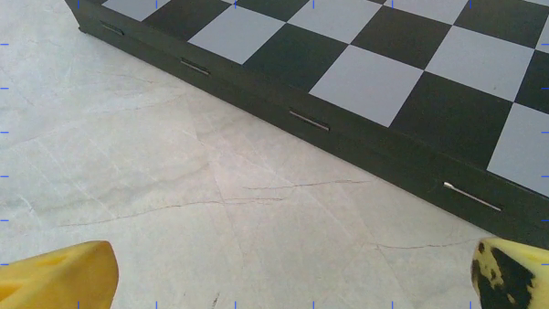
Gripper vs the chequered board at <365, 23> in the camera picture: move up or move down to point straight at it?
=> up
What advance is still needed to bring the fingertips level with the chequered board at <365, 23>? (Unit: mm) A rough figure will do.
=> 133mm
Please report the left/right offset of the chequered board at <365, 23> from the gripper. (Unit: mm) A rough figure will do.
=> right by 40mm
